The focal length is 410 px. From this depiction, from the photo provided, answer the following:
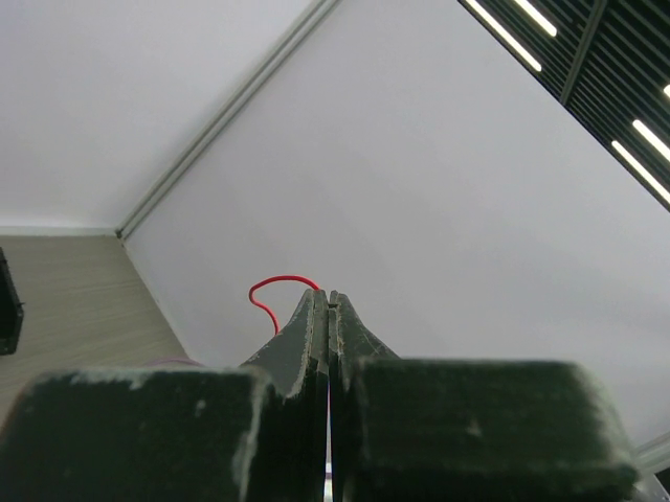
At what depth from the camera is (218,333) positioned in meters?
0.99

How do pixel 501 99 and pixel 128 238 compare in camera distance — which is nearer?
pixel 501 99

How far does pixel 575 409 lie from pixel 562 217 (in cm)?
78.4

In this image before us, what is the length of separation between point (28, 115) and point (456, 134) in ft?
2.45

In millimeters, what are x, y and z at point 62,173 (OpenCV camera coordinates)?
(-549, -161, 815)

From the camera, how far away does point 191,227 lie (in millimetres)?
1012

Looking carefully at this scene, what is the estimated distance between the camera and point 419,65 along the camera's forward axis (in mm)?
803

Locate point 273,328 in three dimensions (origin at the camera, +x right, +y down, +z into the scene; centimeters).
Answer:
(-14.1, 17.2, 93.4)

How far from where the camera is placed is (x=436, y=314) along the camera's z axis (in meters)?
0.80

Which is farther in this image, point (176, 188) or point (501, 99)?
point (176, 188)

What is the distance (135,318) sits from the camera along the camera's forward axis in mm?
920

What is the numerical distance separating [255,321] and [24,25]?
0.66 metres

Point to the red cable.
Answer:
(278,278)

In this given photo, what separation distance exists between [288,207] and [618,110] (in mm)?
3402

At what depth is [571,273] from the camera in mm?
712

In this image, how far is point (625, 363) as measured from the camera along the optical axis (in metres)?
0.69

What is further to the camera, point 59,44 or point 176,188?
point 176,188

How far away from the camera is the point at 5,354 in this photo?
0.65m
